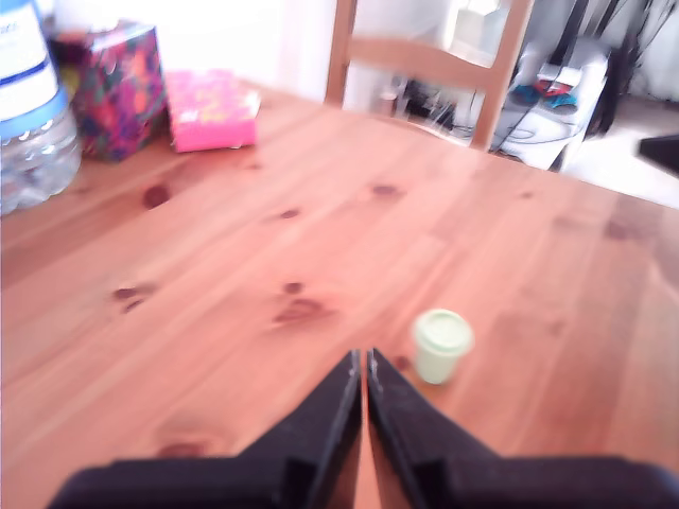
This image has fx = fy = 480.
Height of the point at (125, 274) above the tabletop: 0 millimetres
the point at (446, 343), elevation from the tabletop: 40 millimetres
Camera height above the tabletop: 265 millimetres
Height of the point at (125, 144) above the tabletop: 21 millimetres
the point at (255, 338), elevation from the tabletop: 0 millimetres
